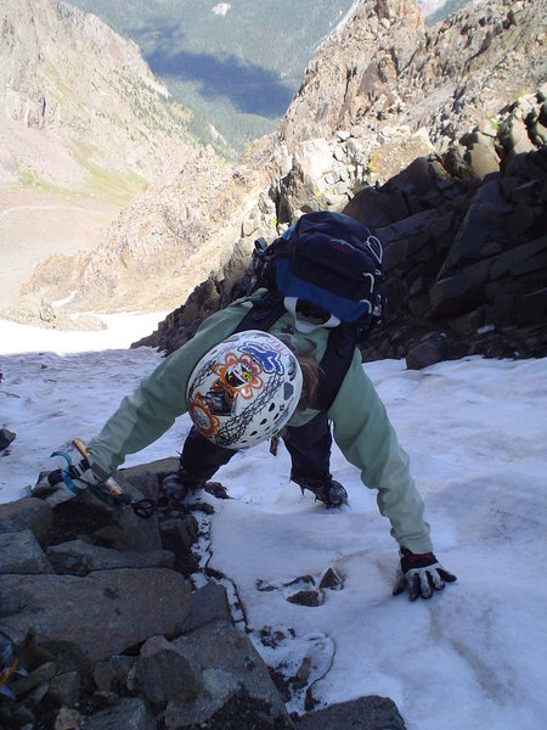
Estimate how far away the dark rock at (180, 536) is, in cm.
359.0
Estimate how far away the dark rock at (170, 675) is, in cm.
225.6
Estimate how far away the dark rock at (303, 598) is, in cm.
318.6
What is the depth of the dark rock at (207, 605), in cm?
292.6
